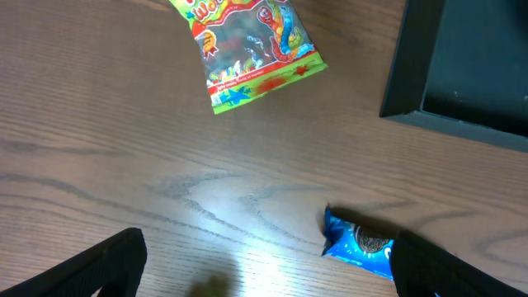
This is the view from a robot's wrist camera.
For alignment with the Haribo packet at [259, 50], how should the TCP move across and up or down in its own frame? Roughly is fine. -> Left: 1 centimeter / up: 4 centimeters.
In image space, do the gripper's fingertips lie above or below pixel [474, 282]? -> In the picture, the gripper's fingertips are above pixel [474, 282].
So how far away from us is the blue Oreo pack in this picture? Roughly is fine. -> 30 centimeters.
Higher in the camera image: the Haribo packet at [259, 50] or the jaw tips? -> In the camera image, the Haribo packet at [259, 50] appears higher than the jaw tips.
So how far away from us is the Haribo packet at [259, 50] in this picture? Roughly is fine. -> 30 centimeters.
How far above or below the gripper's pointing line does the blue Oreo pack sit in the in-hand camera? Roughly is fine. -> Down: 16 centimeters.
